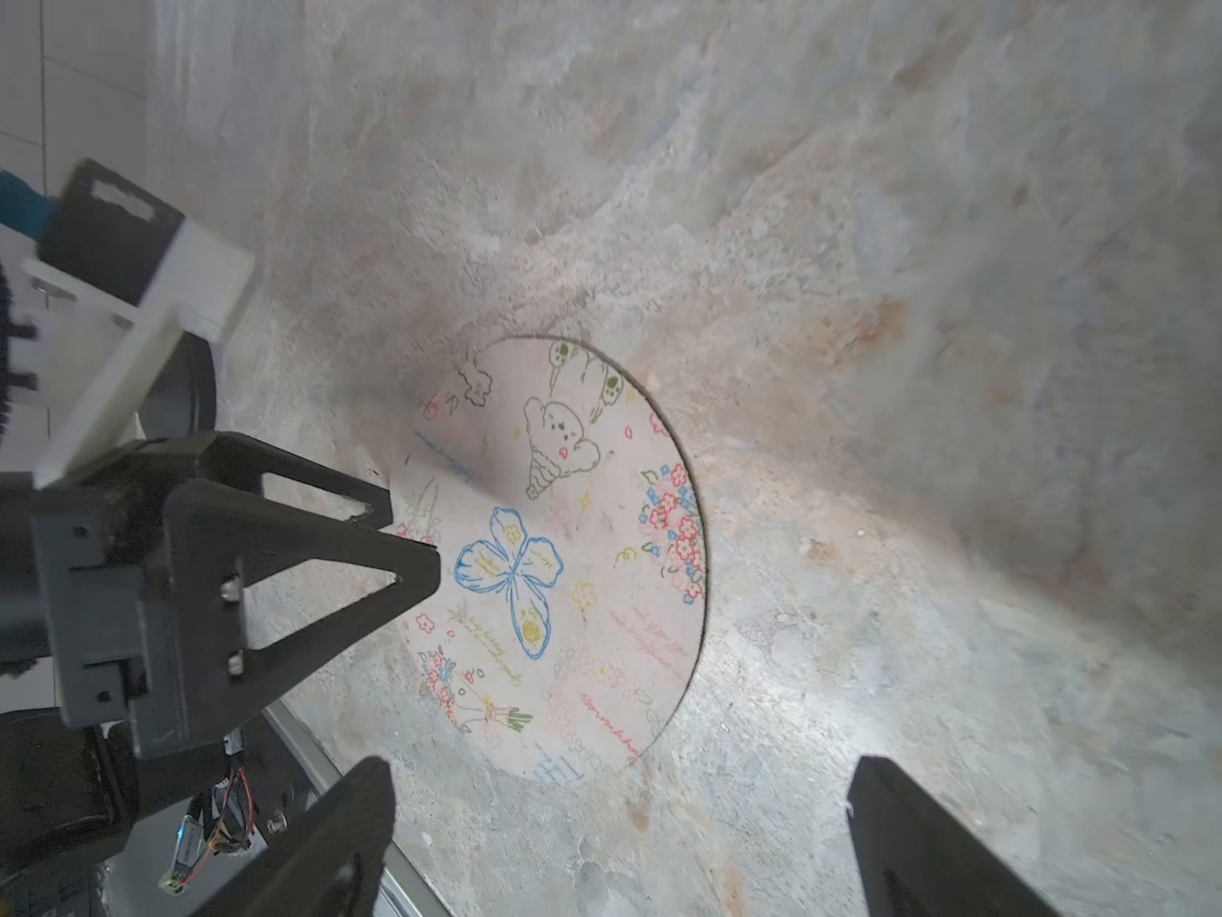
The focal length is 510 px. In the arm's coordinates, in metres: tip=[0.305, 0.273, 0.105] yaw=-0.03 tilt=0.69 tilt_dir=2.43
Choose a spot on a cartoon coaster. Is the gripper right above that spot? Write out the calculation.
Cartoon coaster: pixel (543, 482)
Spot straight below the gripper: (773, 632)
Offset right in the picture ≈ -0.098 m
Offset up in the picture ≈ 0.042 m
Picture right, in the arm's axes = (cos(yaw), sin(yaw)) = (cos(-0.03), sin(-0.03)) = (1.000, -0.030)
Picture up, in the arm's axes = (-sin(yaw), cos(yaw)) = (0.030, 1.000)
Move = offset right × picture right + offset up × picture up = -0.098 × (1.000, -0.030) + 0.042 × (0.030, 1.000) = (-0.097, 0.045) m
New position = tip + move = (0.305, 0.273) + (-0.097, 0.045) = (0.208, 0.318) m
Length of the move = √((-0.097)² + 0.045²) = 0.107 m
Lined up (within 0.02 m)? 0.107 ≥ 0.02, so no
